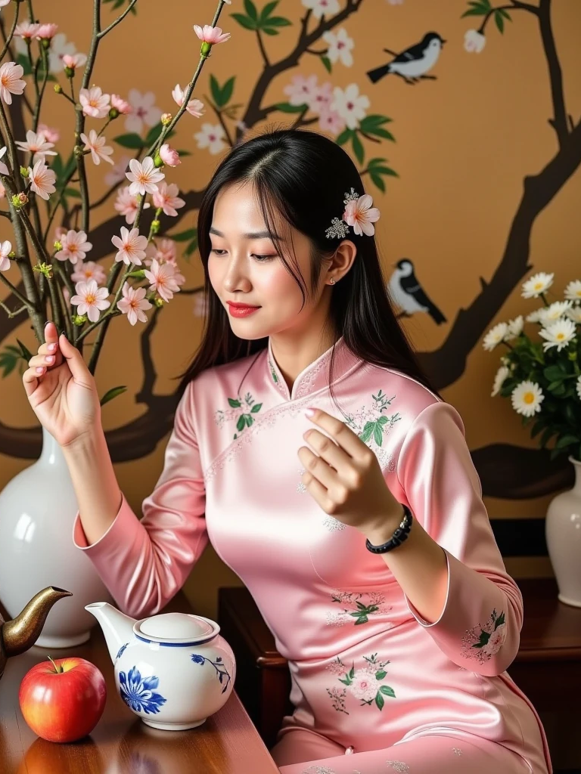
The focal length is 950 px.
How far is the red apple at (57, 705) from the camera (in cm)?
127.7
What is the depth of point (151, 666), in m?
1.341
